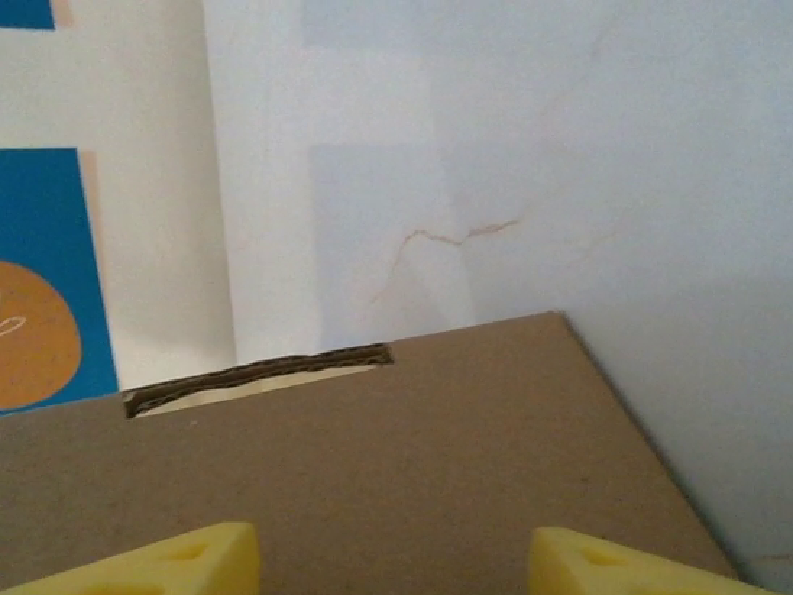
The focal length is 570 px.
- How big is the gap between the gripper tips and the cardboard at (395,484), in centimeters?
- 2.4 centimeters, roughly.
